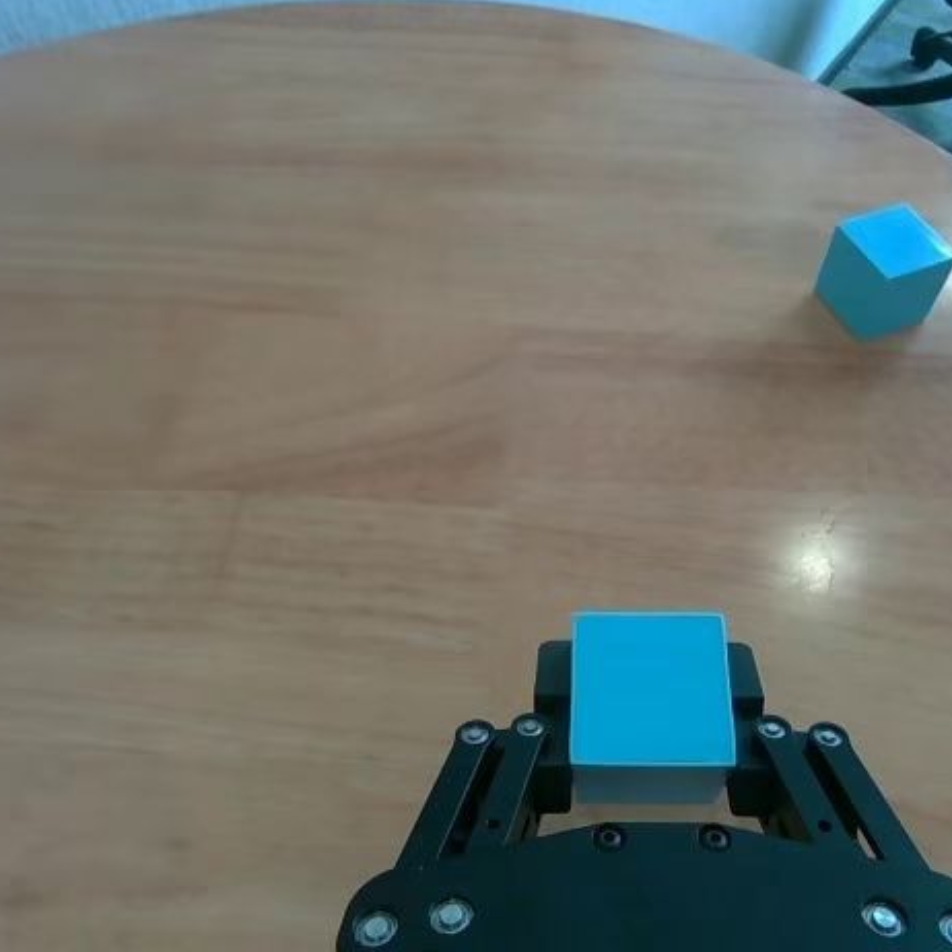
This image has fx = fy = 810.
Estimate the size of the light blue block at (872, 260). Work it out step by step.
Physical size ≈ 4.5 cm
Edge pixels: (838, 226), (926, 314)
Size in pixels = √((926 - 838)² + (314 - 226)²) = 124 px
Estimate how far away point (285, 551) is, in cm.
23.0
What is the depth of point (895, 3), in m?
2.067
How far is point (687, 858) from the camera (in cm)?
10.4
